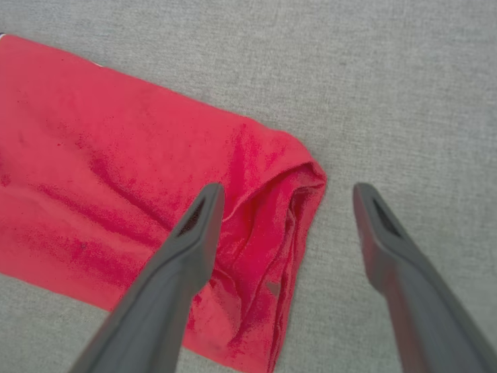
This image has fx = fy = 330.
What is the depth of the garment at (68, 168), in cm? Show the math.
Actual span ~ 13.6 cm
Edge pixels: (27, 282), (105, 68)
Apparent span = sqrt((105 - 27)**2 + (282 - 68)**2) = 228 px
Depth = focal length * actual span / apparent span = 330 * 13.6 / 228 = 19.7 cm
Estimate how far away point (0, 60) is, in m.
0.215
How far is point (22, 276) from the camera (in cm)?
18.9
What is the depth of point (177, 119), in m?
0.186
